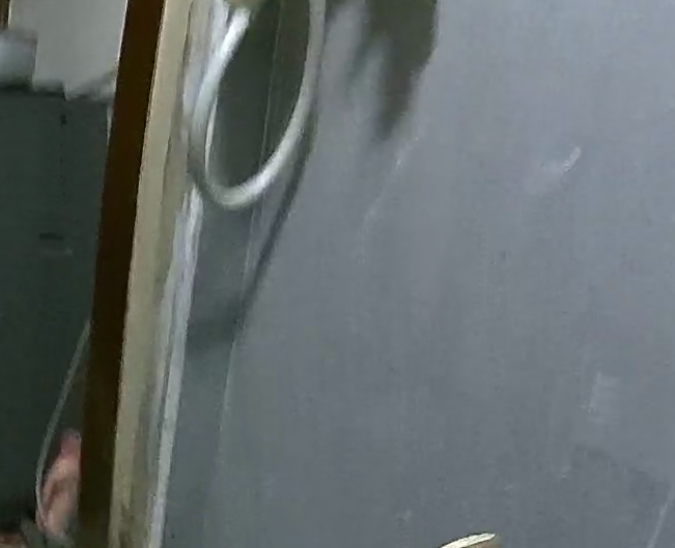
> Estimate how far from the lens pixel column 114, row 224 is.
Roughly 827 mm.
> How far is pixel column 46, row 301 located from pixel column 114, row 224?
Roughly 334 mm.
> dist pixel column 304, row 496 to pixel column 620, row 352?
Roughly 455 mm.
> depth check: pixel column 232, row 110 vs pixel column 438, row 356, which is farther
Pixel column 232, row 110.
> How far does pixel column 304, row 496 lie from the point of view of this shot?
Roughly 802 mm.
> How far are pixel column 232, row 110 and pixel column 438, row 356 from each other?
Roughly 399 mm.
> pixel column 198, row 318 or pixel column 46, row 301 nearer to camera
Pixel column 198, row 318.
